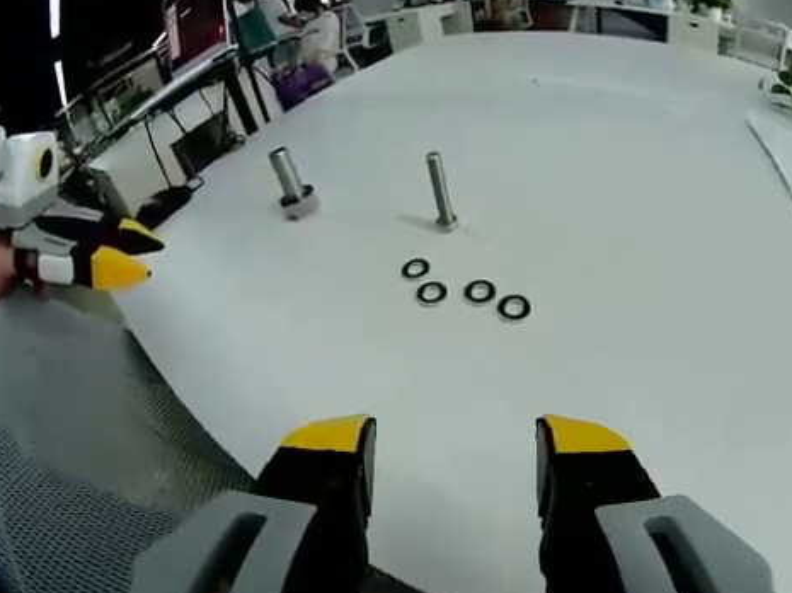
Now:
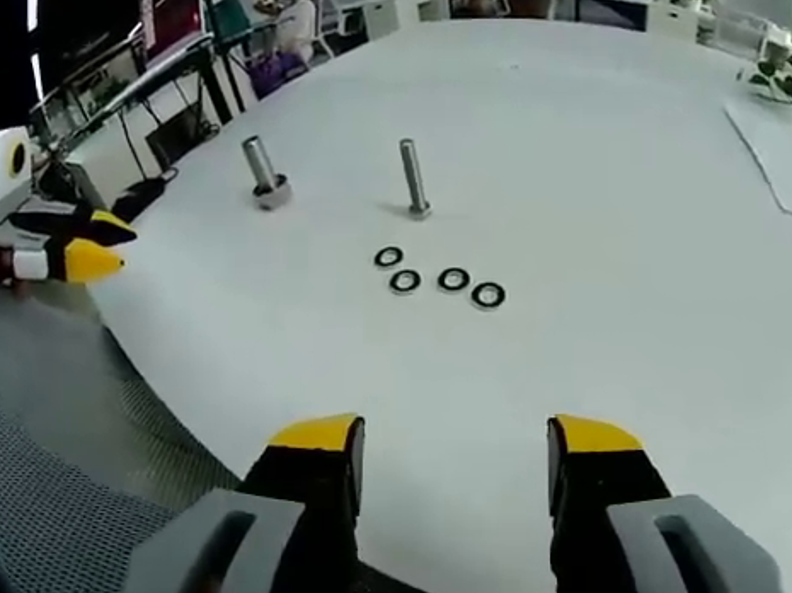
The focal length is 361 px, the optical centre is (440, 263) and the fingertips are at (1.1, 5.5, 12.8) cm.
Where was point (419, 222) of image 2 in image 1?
[446, 234]
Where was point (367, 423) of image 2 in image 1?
[377, 424]
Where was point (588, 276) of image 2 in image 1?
[612, 289]
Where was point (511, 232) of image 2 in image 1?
[537, 245]
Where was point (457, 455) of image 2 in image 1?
[473, 464]
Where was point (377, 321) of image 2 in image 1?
[400, 331]
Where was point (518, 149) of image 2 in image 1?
[543, 162]
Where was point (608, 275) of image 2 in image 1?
[632, 287]
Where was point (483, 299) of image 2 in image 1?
[508, 312]
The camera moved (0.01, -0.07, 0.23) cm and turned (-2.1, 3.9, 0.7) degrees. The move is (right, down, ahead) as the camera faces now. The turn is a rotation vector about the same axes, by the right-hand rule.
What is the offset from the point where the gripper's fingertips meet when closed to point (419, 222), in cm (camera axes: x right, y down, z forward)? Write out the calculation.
Same point in image 1: (446, 234)
Lens distortion: small
Without the rotation = (446, 234) rotated by (2.1, -3.9, -0.7) degrees = (421, 221)
Shift in x = 421 - 419 = 2 px, too small to triangulate
Depth by eye ≈ 26.5 cm
Right of the camera = (x - centre x) × depth / focal length = (419 - 440) × 26.5 / 361 = -1.5 cm
Down from the camera = (y - centre y) × depth / focal length = (222 - 263) × 26.5 / 361 = -3.0 cm
From the fingertips = (right, down, depth) - fingertips = (-1.5, -3.0, 26.5) - (1.1, 5.5, 12.8) = (-2.6, -8.5, 13.7) cm
Between the fingers? no
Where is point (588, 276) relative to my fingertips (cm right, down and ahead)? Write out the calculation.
Same point in image 1: (612, 289)
Lens distortion: small
Without the rotation = (612, 289) rotated by (2.1, -3.9, -0.7) degrees = (583, 273)
Shift in x = 583 - 588 = -5 px, too small to triangulate
Depth by eye ≈ 20.8 cm
Right of the camera ≈ 9.1 cm
Down from the camera ≈ 0.8 cm
From the fingertips = (right, down, depth) - fingertips = (9.1, 0.8, 20.8) - (1.1, 5.5, 12.8) = (8.0, -4.7, 8.0) cm
Between the fingers? no
